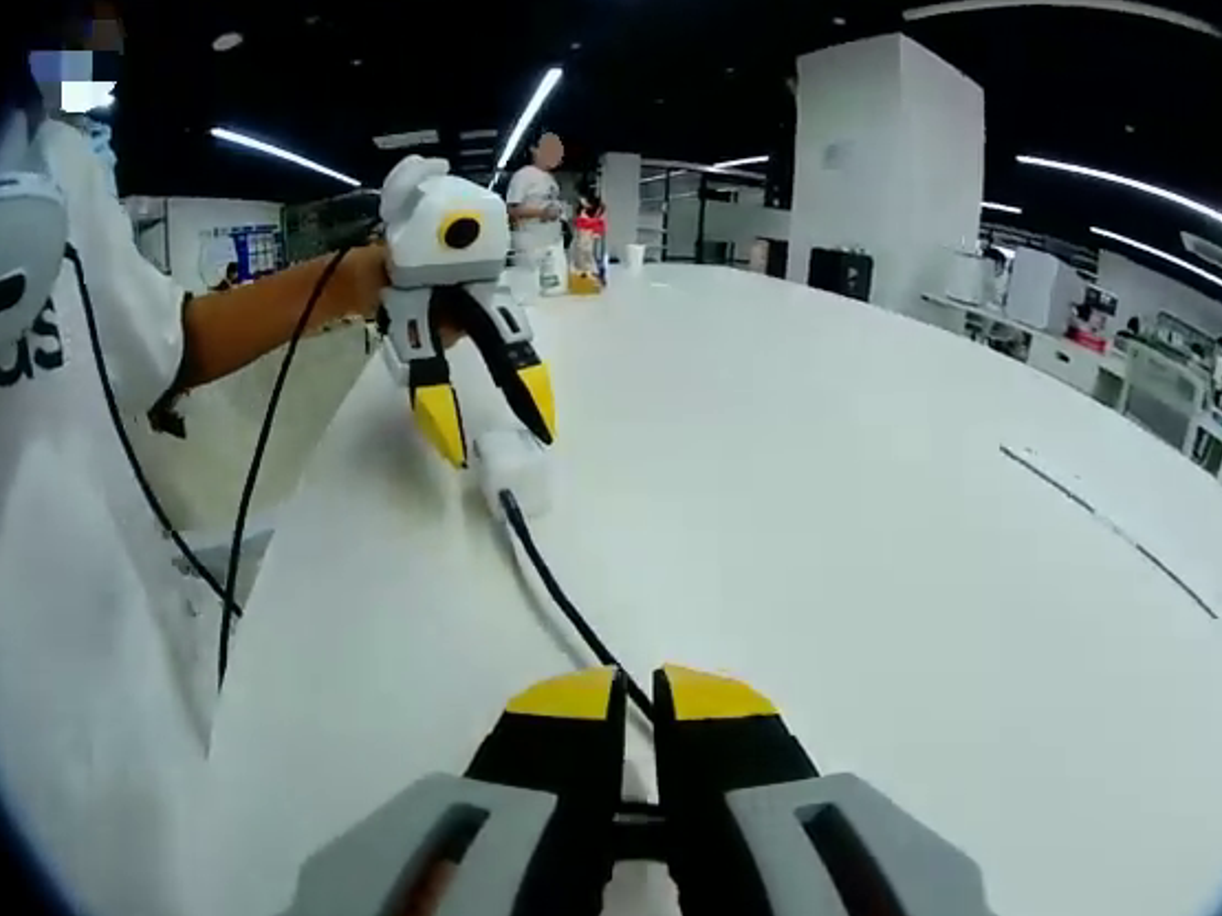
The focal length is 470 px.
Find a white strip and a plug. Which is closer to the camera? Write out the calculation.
White strip: at (555, 73), depth ~ 315.9 cm
Plug: at (511, 459), depth ~ 22.5 cm
Comparison: 22.5 < 315.9
Closer to the camera: plug
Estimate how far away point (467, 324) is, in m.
0.30
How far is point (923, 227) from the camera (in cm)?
234.7
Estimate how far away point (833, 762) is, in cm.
12.6
